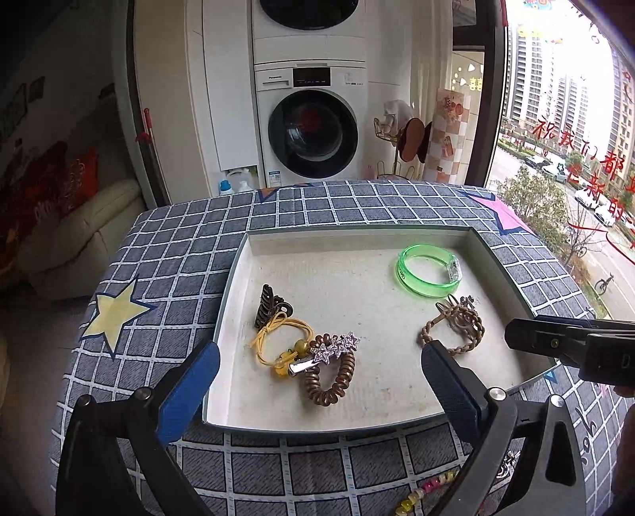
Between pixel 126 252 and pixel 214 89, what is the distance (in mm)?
1153

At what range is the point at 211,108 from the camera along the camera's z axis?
1.013m

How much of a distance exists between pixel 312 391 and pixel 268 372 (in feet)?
0.144

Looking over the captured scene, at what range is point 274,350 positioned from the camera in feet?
0.653

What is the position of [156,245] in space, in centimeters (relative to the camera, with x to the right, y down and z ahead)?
(-25.7, -4.2, 32.3)

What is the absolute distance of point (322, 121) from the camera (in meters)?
1.057

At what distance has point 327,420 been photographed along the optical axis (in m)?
0.156

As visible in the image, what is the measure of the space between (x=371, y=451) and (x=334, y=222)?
286mm

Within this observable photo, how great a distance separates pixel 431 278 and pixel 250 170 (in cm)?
135.6

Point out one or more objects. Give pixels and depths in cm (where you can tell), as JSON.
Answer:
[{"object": "checkered tablecloth", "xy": [179, 246], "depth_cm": 31.7}, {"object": "shallow tray", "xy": [357, 234], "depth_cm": 28.0}, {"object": "green bangle", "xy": [427, 270]}]

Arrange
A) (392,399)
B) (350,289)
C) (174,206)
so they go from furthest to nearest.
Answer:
(174,206) → (350,289) → (392,399)

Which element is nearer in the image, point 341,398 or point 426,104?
point 341,398

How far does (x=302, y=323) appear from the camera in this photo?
21.6 centimetres

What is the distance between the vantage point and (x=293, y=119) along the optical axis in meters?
1.087

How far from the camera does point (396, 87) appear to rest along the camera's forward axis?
1076mm

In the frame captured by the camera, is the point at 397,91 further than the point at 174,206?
Yes

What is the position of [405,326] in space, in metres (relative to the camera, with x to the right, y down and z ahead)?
(0.078, 0.051, 0.211)

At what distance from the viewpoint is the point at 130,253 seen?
308 mm
